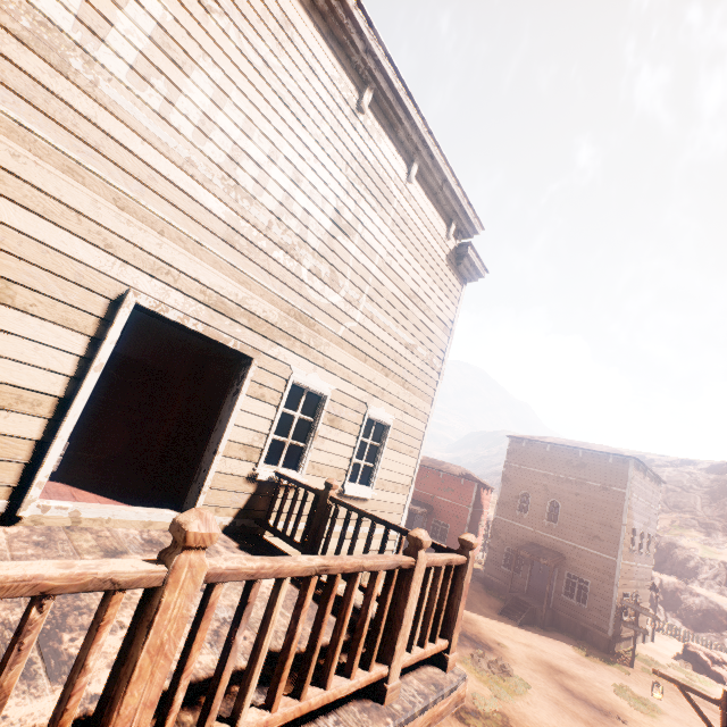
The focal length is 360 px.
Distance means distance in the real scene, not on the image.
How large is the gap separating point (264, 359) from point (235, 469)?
1.57 meters

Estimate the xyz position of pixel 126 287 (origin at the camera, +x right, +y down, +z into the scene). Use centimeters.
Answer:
(-253, -81, 388)

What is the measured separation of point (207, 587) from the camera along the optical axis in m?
1.53

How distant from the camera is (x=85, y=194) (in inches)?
140

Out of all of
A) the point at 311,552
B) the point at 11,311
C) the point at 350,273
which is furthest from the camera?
the point at 350,273

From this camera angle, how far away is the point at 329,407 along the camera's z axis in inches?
248

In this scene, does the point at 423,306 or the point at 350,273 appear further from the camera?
the point at 423,306

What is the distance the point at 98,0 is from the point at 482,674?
64.0ft

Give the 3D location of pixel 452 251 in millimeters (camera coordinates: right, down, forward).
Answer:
(2240, -2811, 9133)

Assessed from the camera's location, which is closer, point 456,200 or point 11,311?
point 11,311

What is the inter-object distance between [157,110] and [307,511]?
19.0 ft

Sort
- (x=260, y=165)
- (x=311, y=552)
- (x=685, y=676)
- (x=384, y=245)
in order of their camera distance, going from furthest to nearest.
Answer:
(x=685, y=676), (x=384, y=245), (x=260, y=165), (x=311, y=552)

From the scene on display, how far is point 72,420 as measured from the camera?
3512 mm

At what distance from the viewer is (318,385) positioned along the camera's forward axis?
19.7ft

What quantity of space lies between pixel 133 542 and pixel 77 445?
2867mm

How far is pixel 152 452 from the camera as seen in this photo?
587cm

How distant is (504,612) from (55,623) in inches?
1004

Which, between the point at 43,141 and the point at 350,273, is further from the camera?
the point at 350,273

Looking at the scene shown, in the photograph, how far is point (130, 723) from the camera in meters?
1.26

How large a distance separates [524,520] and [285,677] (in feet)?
92.8

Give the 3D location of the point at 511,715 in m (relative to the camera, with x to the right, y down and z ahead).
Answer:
(4.81, 11.42, 11.80)

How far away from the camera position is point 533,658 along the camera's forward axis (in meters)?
16.7

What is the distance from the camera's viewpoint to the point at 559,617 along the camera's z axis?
73.3 ft
